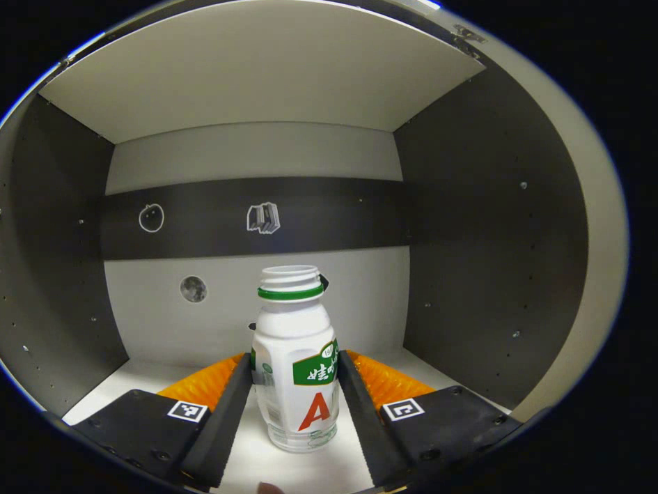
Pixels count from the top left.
Operator: If I'm looking through this camera, how far away is pixel column 433, row 319?
Robot: 289 mm.
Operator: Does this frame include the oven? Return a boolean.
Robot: False
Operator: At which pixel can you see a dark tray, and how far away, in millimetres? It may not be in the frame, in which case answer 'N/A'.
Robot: N/A
Operator: At which pixel can you see the white bottle, and how far away, in millimetres? It may not be in the frame, in which case answer 'N/A'.
Robot: column 295, row 322, 116 mm
